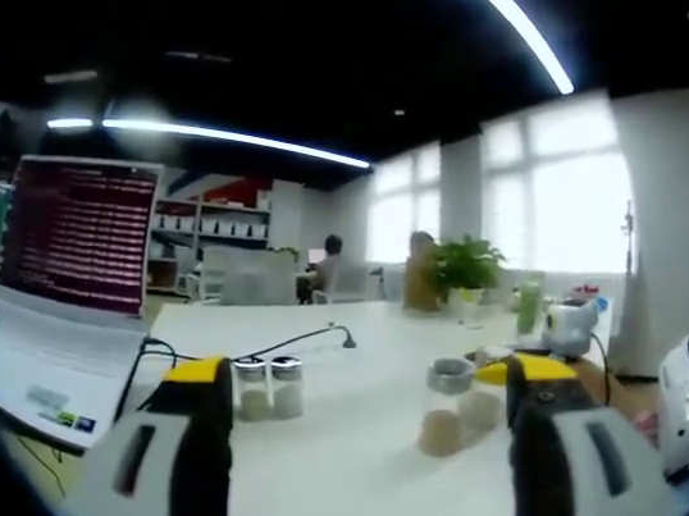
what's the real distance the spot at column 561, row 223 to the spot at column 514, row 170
around 2.6 ft
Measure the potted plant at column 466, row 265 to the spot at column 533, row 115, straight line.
around 7.7 ft
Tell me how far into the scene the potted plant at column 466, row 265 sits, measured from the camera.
around 3.5 ft
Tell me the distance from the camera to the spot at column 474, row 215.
around 9.0 ft
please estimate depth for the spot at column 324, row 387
around 1.5 ft
